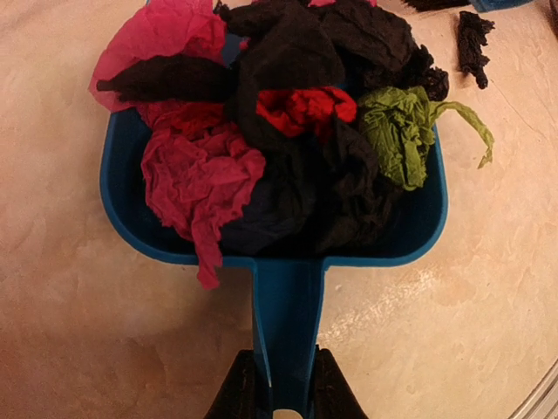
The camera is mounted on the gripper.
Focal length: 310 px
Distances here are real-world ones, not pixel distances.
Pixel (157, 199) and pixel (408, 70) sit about 3.9 inches from each other.
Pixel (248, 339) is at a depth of 4.1 inches.
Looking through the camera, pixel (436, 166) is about 4.0 inches away.
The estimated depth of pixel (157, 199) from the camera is 3.2 inches.
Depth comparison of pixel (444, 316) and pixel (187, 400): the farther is pixel (444, 316).
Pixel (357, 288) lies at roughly 4.5 inches from the camera.
